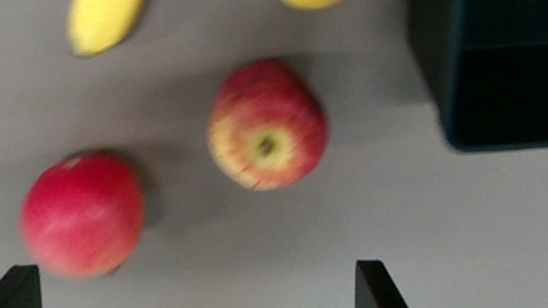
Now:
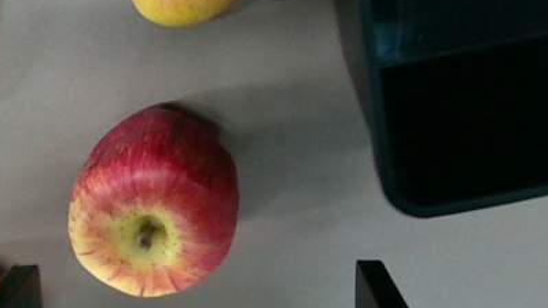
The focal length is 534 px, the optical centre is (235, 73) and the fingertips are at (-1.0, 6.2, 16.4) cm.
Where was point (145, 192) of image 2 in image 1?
[275, 119]
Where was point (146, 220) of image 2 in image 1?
[266, 137]
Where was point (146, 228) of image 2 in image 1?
[267, 143]
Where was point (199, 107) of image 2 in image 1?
[295, 63]
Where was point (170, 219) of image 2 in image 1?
[287, 138]
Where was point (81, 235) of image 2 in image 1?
[225, 143]
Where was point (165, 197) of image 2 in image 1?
[287, 123]
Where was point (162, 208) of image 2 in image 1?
[284, 130]
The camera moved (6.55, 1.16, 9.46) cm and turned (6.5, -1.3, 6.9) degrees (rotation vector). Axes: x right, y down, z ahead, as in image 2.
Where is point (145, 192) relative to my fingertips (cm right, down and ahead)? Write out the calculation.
In image 1: (275, 119)
Lens distortion: small
With the camera's turn undone = (275, 119) rotated by (-6.5, 1.3, -6.9) degrees = (297, 175)
Disparity in x = 297 − 145 = 152 px
Pixels from centre = 297 − 235 = 62 px
Depth = (focal length × move right − pixels from centre × move ahead) / disparity = (534 × 6.55 − 62 × 9.46) / 152 = (3497.7 − 586.52) / 152 = 2911.18 / 152 = 19.2 cm
Right of the camera = (x − centre x) × depth / focal length = (145 − 235) × 19.2 / 534 = -3.2 cm
Down from the camera = (y − centre y) × depth / focal length = (192 − 73) × 19.2 / 534 = 4.3 cm
Offset = (right, down, depth) − fingertips = (-3.2, 4.3, 19.2) − (-1.0, 6.2, 16.4) = (-2.2, -1.9, 2.8) cm
Between the fingers? no
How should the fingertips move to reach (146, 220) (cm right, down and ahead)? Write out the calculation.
In image 1: (266, 137)
Lens distortion: small
With the camera's turn undone = (266, 137) rotated by (-6.5, 1.3, -6.9) degrees = (290, 195)
Disparity in x = 290 − 146 = 144 px
Pixels from centre = 290 − 235 = 55 px
Depth = (focal length × move right − pixels from centre × move ahead) / disparity = (534 × 6.55 − 55 × 9.46) / 144 = (3497.7 − 520.3) / 144 = 2977.4 / 144 = 20.7 cm
Right of the camera = (x − centre x) × depth / focal length = (146 − 235) × 20.7 / 534 = -3.4 cm
Down from the camera = (y − centre y) × depth / focal length = (220 − 73) × 20.7 / 534 = 5.7 cm
Offset = (right, down, depth) − fingertips = (-3.4, 5.7, 20.7) − (-1.0, 6.2, 16.4) = (-2.4, -0.5, 4.3) cm
Between the fingers? no
